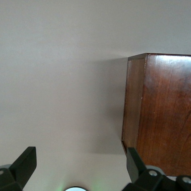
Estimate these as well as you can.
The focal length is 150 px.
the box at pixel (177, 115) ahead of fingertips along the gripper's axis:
24 centimeters
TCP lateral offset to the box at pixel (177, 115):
24 centimeters to the right
